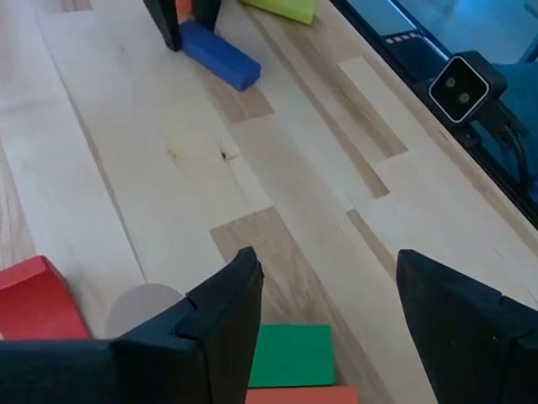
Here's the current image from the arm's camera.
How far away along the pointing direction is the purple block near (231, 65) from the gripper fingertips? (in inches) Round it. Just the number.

8

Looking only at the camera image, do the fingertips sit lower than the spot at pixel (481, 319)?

No.

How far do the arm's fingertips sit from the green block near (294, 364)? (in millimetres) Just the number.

94

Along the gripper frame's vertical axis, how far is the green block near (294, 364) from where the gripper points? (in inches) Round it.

down by 3

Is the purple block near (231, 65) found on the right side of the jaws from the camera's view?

No.

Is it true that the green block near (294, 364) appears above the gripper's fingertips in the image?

No.

